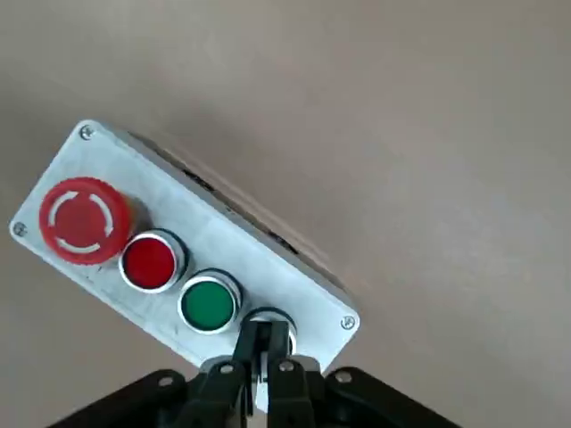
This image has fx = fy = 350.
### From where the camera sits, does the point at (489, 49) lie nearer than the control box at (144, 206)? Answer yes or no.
no

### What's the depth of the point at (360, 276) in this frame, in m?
0.24

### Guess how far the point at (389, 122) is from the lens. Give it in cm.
22

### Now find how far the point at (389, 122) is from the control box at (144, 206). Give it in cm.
16

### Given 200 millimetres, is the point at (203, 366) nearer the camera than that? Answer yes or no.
yes

